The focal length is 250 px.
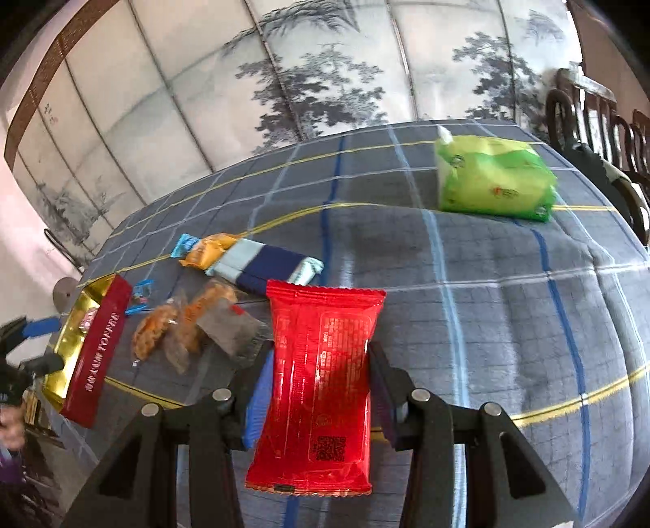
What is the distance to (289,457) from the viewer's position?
0.088m

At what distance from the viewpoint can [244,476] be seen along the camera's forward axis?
0.124 meters

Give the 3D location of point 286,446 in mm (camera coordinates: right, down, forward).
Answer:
(-14, 71, 89)

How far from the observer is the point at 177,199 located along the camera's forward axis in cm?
55.5

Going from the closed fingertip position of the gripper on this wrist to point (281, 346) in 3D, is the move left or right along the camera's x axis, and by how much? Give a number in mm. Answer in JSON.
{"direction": "left", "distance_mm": 18}

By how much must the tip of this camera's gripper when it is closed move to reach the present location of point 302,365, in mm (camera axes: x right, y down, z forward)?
(-9, 0, -27)

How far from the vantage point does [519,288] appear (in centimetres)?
15.1

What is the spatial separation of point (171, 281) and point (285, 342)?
10.64 inches

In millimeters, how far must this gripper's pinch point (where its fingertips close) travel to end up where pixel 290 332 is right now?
27

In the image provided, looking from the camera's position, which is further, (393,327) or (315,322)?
(393,327)

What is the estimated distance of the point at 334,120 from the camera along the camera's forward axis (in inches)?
33.42

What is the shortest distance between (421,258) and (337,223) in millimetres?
91

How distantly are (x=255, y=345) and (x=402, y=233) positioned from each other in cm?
15.2

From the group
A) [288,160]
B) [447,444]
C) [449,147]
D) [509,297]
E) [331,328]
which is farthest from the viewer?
[288,160]

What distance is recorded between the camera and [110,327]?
250 mm

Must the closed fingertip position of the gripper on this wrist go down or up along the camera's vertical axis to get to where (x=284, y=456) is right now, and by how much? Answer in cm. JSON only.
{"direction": "down", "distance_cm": 4.0}

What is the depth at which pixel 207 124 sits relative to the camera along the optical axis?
34.12 inches

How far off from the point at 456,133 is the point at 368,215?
333 mm

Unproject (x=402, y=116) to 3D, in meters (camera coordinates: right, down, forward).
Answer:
(0.341, -0.683, 0.832)

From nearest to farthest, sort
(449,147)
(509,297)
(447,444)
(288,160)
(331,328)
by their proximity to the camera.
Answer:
1. (447,444)
2. (331,328)
3. (509,297)
4. (449,147)
5. (288,160)

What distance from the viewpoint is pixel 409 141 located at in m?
0.377

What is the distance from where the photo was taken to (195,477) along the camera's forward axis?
0.126 feet

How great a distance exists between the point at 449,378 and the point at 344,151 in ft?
1.327

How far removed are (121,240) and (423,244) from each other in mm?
765

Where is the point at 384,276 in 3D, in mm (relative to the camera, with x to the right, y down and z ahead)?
(53, -3, 199)

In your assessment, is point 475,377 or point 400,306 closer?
point 475,377

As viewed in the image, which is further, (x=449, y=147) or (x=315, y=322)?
(x=449, y=147)
